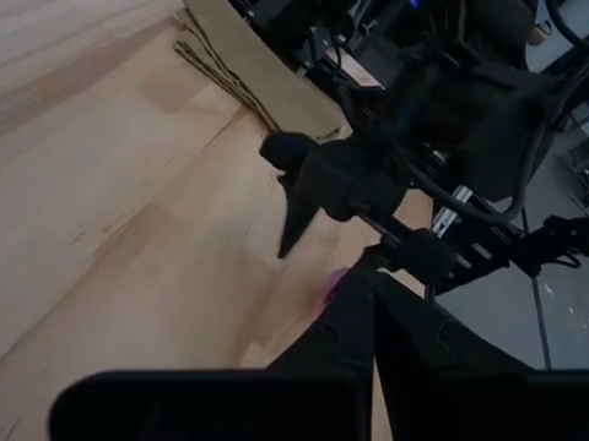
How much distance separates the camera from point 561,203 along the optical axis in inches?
174.06

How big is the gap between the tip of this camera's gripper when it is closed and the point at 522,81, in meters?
0.192

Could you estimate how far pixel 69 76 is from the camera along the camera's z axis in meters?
0.390

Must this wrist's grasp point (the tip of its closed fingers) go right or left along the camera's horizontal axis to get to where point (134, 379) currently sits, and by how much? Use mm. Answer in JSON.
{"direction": "left", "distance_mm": 35}

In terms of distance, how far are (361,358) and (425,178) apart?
9.66 inches

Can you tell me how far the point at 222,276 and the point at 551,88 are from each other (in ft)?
0.956

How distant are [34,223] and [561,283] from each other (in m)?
4.010

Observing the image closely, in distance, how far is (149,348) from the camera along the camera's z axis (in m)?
0.303

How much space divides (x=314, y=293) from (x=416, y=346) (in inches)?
14.17

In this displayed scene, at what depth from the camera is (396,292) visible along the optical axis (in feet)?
0.290

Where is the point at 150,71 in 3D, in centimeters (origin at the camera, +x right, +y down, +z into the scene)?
(-15.7, -16.4, 45.3)

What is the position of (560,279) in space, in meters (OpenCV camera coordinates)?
(2.393, 0.537, 3.335)

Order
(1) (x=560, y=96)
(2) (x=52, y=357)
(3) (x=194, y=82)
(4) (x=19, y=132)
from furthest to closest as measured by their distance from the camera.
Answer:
1. (3) (x=194, y=82)
2. (4) (x=19, y=132)
3. (2) (x=52, y=357)
4. (1) (x=560, y=96)

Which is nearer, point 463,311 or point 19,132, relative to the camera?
point 19,132

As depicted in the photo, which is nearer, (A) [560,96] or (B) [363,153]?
(A) [560,96]

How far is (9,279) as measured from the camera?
27.8 cm

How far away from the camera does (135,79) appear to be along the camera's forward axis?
434 mm

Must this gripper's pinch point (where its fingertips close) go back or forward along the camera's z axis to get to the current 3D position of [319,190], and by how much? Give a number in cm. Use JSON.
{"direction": "forward", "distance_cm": 16.5}

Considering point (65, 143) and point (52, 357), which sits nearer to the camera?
point (52, 357)

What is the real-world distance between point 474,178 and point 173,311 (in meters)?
0.247

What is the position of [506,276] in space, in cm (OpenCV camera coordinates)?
(155.9, 41.1, 277.4)

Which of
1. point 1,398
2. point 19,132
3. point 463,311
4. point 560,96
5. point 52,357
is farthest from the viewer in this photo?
point 463,311

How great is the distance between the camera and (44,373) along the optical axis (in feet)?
0.860

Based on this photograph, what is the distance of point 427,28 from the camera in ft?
0.887

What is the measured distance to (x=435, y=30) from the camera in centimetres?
26.2

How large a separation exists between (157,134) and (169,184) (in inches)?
2.36

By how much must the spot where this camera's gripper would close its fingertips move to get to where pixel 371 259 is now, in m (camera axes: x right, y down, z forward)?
(0.039, 0.010, 0.199)
